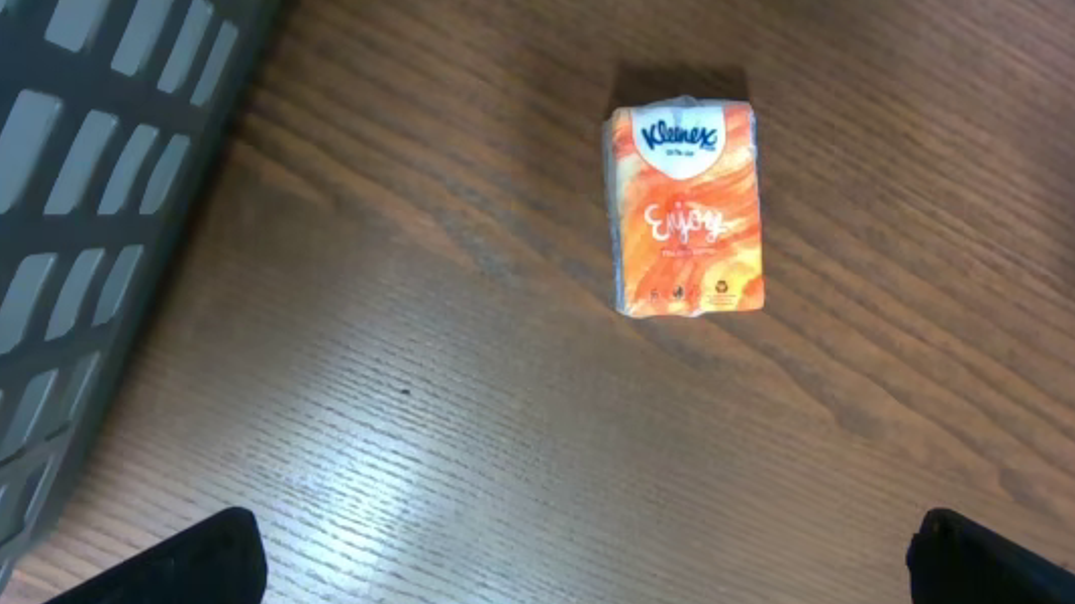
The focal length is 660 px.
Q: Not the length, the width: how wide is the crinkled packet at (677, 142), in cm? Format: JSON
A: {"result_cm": 5.4}
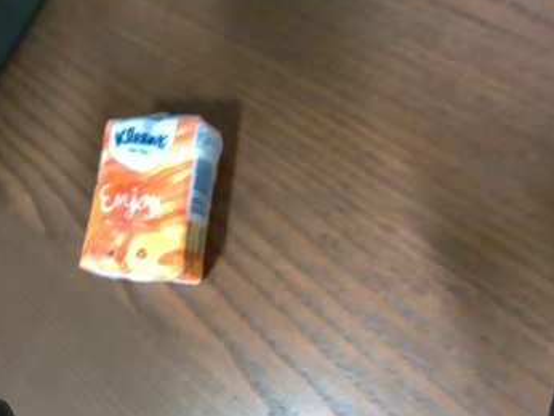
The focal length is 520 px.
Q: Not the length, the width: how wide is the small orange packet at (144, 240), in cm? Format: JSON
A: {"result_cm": 5.2}
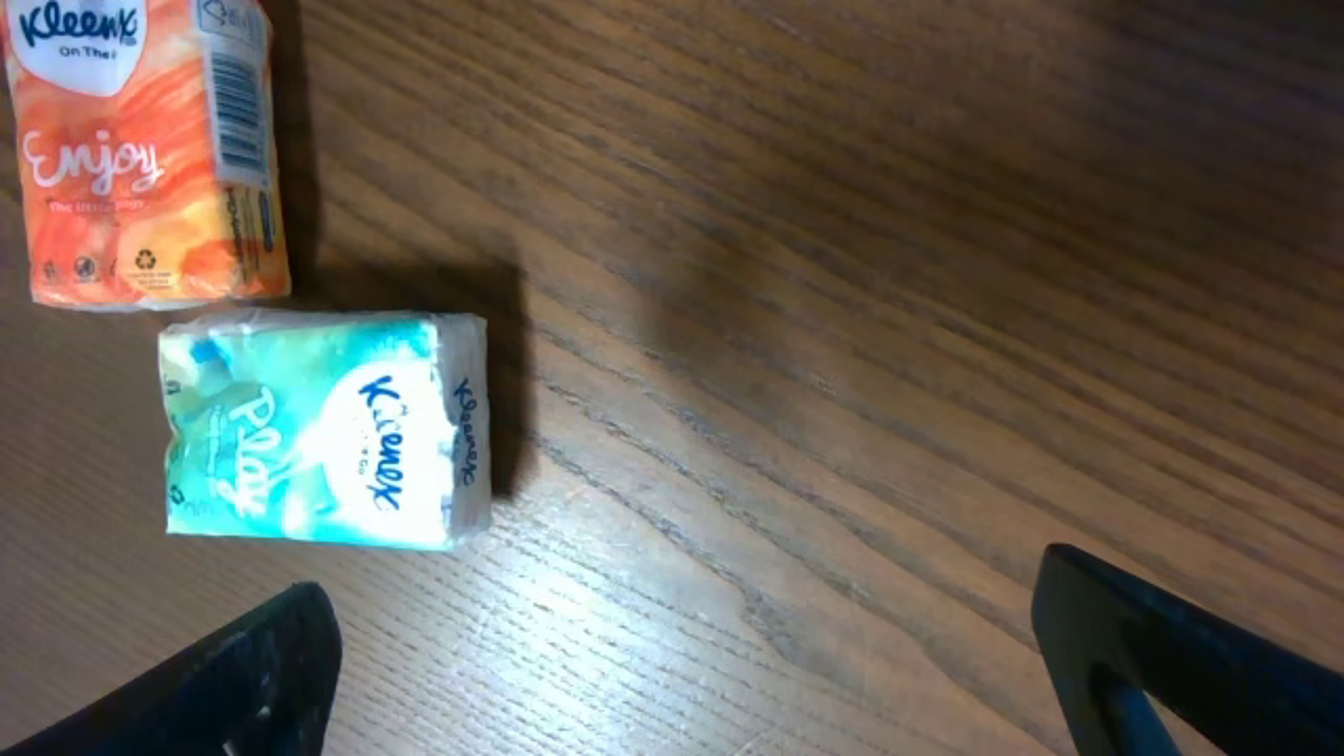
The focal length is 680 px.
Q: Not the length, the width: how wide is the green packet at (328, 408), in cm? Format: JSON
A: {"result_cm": 4.9}
